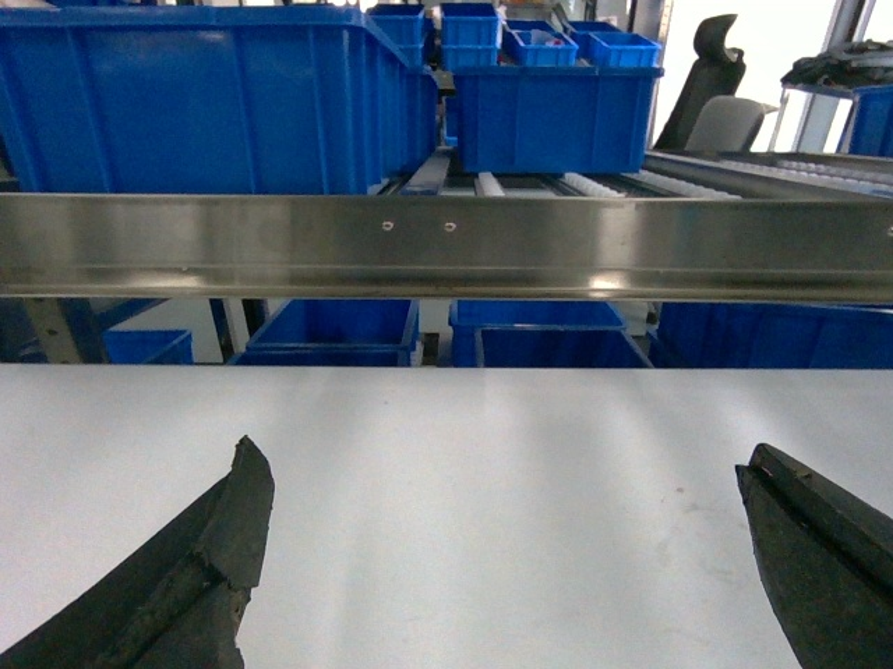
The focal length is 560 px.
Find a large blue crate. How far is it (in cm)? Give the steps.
Location: (528, 119)
Edge pixels: (461, 119), (648, 119)
Apparent size = 648 − 461 = 187 px
Actual size ≈ 31.4 cm
Depth = focal length × actual size / apparent size = 560 × 31.4 / 187 = 94.0 cm
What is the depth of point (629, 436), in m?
0.510
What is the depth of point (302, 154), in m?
0.503
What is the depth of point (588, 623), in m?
0.351
